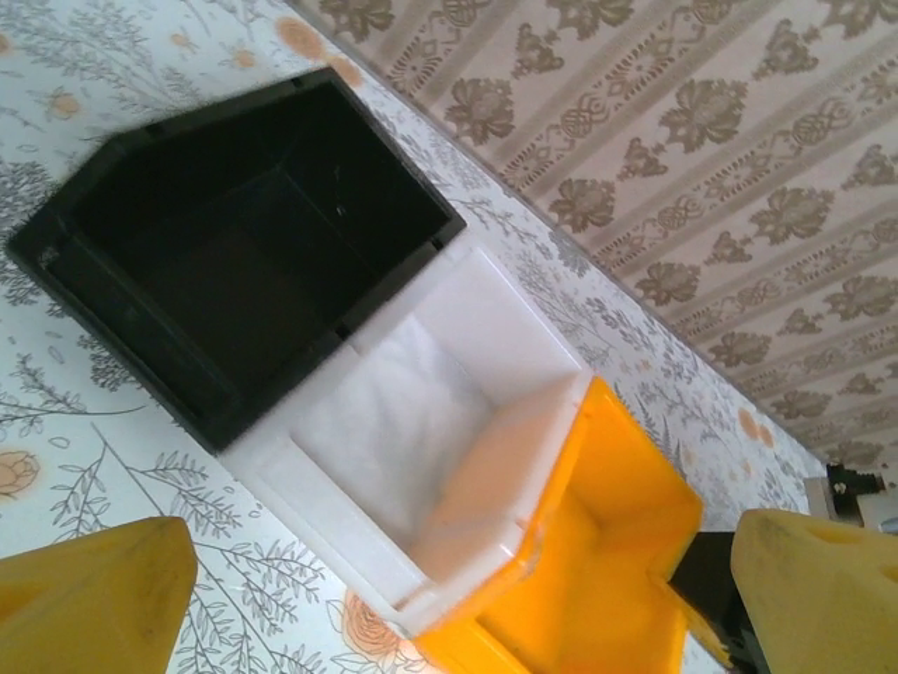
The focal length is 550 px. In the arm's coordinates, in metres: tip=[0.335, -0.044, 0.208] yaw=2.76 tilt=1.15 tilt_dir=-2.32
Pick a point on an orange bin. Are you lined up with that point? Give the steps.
Orange bin: pixel (581, 603)
Spot straight below the gripper: (168, 625)
Gap right in the picture ≈ 0.237 m
Gap up in the picture ≈ 0.023 m
Picture right, in the arm's axes = (cos(yaw), sin(yaw)) = (cos(2.76), sin(2.76)) = (-0.928, 0.372)
Picture up, in the arm's axes = (-sin(yaw), cos(yaw)) = (-0.372, -0.928)
Move = gap right · picture right + gap up · picture up = 0.237 · (-0.928, 0.372) + 0.023 · (-0.372, -0.928) = (-0.228, 0.067) m
Goal = tip + move = (0.335, -0.044) + (-0.228, 0.067) = (0.107, 0.023) m
Distance to move = √((-0.228)² + 0.067²) = 0.238 m
Lined up (within 0.02 m)? 0.238 ≥ 0.02, so no
